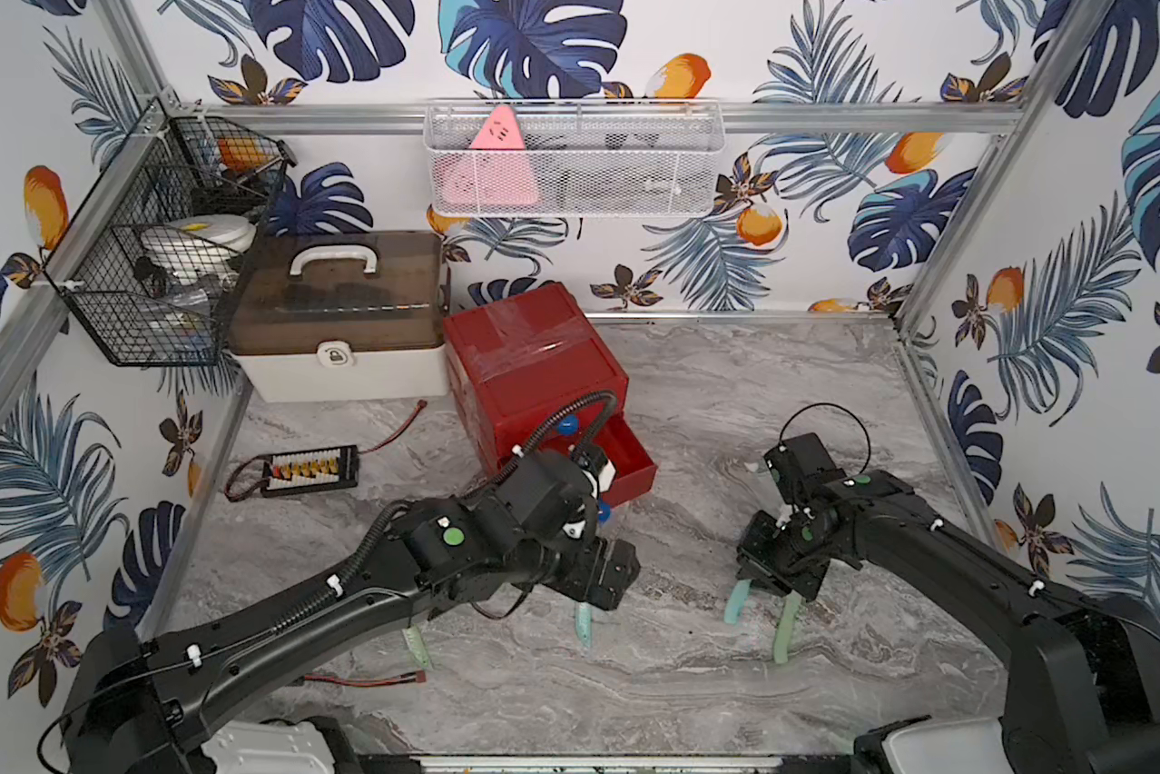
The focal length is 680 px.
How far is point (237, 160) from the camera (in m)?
0.980
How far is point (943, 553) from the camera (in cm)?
54.4
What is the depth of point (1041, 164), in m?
0.923
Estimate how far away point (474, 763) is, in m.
0.792
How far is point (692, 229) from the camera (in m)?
1.135
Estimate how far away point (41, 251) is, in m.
0.734
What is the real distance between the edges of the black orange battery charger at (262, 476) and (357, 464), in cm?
14.2
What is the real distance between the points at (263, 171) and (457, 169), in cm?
27.3
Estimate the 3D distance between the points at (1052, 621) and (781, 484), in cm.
30.7
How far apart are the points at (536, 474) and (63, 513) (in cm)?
58.6
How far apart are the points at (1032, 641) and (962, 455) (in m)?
0.767
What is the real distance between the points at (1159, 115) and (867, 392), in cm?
51.5
